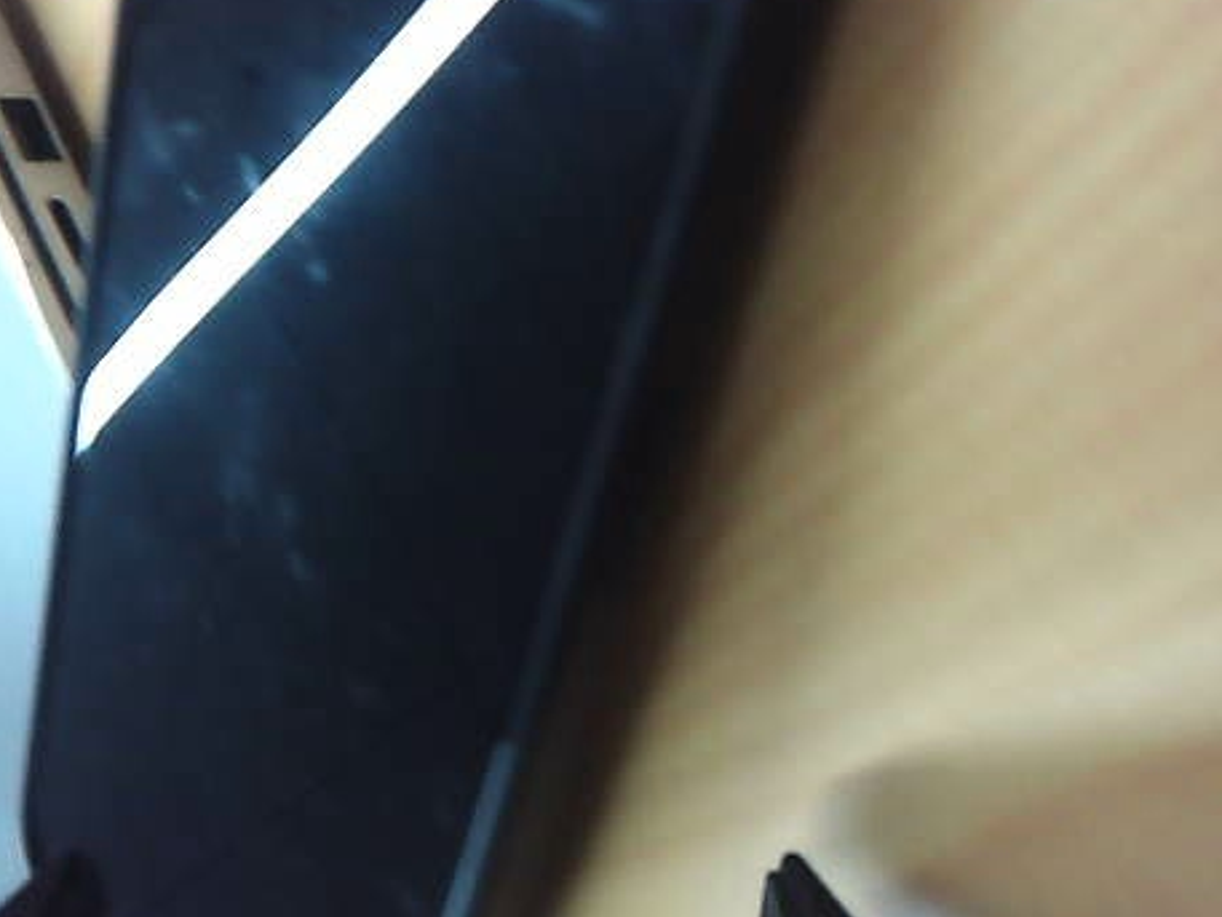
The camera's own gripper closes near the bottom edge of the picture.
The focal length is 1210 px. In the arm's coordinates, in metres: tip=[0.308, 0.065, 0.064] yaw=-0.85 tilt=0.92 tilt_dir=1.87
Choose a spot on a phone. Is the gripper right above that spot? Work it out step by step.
Phone: at (381, 407)
Going straight down, the gripper lands at: (721, 776)
Error right in the image ~ -0.026 m
Error up in the image ~ 0.034 m
Image right, in the arm's axes = (cos(yaw), sin(yaw)) = (cos(-0.85), sin(-0.85)) = (0.660, -0.751)
Image up, in the arm's axes = (-sin(yaw), cos(yaw)) = (0.751, 0.660)
Move = error right * image right + error up * image up = -0.026 * (0.660, -0.751) + 0.034 * (0.751, 0.660) = (0.008, 0.042) m
Target = tip + move = (0.308, 0.065) + (0.008, 0.042) = (0.316, 0.107) m
Length of the move = sqrt(0.008**2 + 0.042**2) = 0.043 m
Lined up (within 0.02 m)? 0.043 >= 0.02, so no
